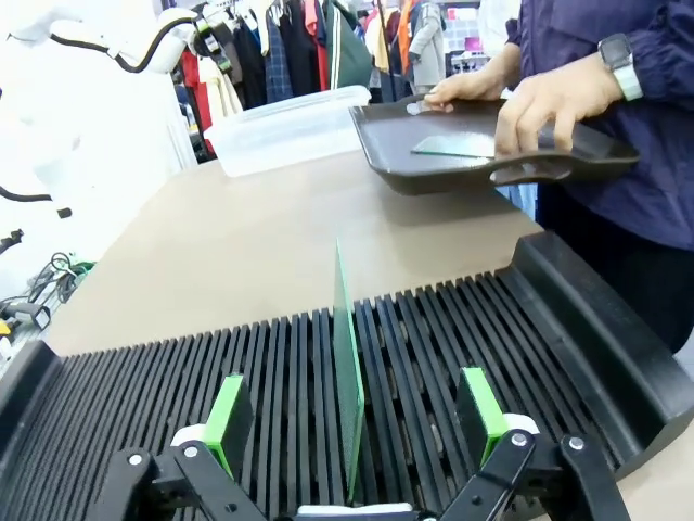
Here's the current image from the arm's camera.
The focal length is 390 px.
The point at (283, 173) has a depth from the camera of 69.6 centimeters.
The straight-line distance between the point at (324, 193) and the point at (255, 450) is 41.8 centimeters.
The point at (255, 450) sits 20.0 centimeters from the camera.
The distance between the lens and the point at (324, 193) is 56.0 centimeters.
